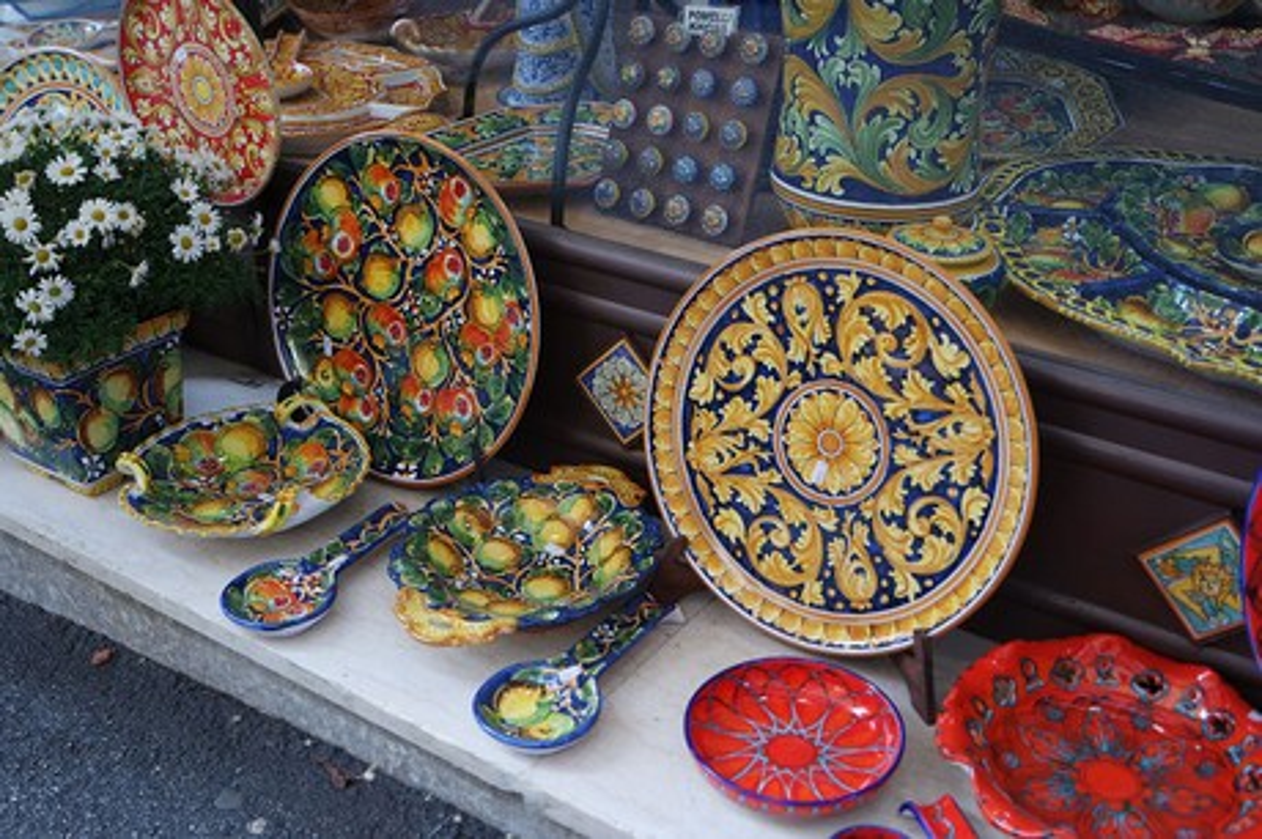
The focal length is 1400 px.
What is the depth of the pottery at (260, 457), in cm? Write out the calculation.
Opposite edges: (121, 501), (368, 444)
Physical size across the view ~ 30.5 cm
Size in pixels = sqrt((368 - 121)**2 + (501 - 444)**2) = 253 px
Depth = focal length * physical size / size in pixels = 1400 * 30.5 / 253 = 168.8 cm
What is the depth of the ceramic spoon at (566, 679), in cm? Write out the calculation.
Opposite edges: (472, 713), (672, 609)
Physical size across the view ~ 22.5 cm
Size in pixels = sqrt((672 - 472)**2 + (713 - 609)**2) = 225 px
Depth = focal length * physical size / size in pixels = 1400 * 22.5 / 225 = 140.0 cm
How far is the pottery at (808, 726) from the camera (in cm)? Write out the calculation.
Opposite edges: (684, 736), (906, 736)
Physical size across the view ~ 20.7 cm
Size in pixels = 906 - 684 = 222 px
Depth = focal length * physical size / size in pixels = 1400 * 20.7 / 222 = 130.5 cm
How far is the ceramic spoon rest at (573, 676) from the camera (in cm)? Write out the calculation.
Opposite edges: (473, 715), (672, 611)
Physical size across the view ~ 22.5 cm
Size in pixels = sqrt((672 - 473)**2 + (715 - 611)**2) = 225 px
Depth = focal length * physical size / size in pixels = 1400 * 22.5 / 225 = 140.0 cm
